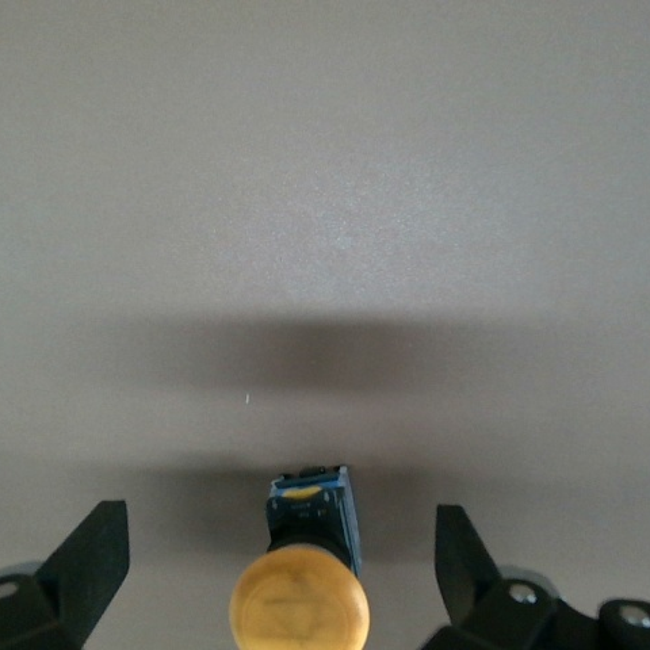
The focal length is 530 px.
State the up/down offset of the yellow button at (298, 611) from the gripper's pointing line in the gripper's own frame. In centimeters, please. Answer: 1.2cm down
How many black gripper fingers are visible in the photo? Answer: Two
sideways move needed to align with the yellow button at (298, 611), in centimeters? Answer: 0.4cm to the right
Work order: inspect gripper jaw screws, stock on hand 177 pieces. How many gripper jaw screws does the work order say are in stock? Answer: The work order says 177 pieces are in stock.
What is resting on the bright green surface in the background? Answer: The surface is grey, not green.
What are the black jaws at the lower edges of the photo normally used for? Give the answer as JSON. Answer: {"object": "black gripper jaws", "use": "grasping and holding objects"}
